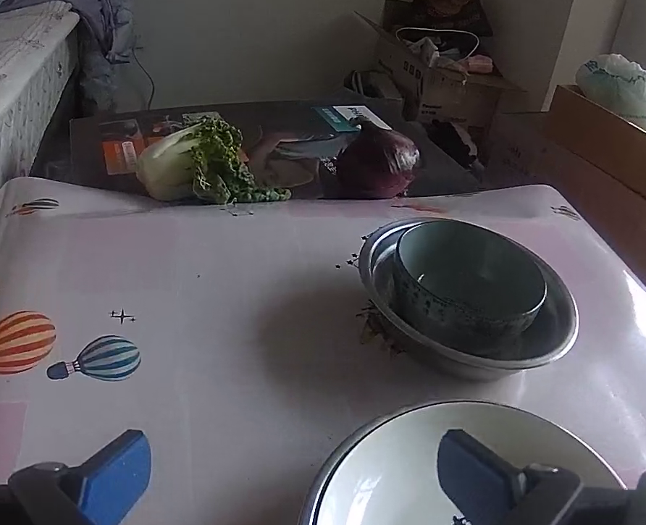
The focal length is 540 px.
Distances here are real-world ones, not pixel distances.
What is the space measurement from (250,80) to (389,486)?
5.748 ft

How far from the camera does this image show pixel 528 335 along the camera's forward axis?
1.192 feet

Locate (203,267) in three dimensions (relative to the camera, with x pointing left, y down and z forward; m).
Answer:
(0.095, 0.003, 0.428)

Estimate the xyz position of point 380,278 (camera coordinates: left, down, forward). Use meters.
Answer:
(-0.041, 0.011, 0.385)

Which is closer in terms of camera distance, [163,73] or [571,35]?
[571,35]

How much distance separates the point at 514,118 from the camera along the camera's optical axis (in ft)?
3.771

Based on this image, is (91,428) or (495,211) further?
(495,211)

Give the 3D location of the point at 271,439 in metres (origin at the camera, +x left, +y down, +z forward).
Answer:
(0.030, 0.104, 0.307)

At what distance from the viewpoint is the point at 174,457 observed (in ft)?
0.937

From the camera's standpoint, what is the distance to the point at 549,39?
55.73 inches

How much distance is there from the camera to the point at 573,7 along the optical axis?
1.310m

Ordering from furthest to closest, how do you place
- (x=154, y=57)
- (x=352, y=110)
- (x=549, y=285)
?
(x=154, y=57) > (x=352, y=110) > (x=549, y=285)

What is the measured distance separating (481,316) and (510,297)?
0.052 m

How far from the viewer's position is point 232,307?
1.294 feet

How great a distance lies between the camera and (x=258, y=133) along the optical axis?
781 millimetres

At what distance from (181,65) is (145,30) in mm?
181

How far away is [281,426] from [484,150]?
59.92 inches

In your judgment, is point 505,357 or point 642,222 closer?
point 505,357

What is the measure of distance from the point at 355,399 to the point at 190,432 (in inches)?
4.23

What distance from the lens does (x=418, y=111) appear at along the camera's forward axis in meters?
1.660

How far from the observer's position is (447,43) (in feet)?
5.310

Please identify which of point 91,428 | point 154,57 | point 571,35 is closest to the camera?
point 91,428

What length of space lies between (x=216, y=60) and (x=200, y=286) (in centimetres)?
154.5
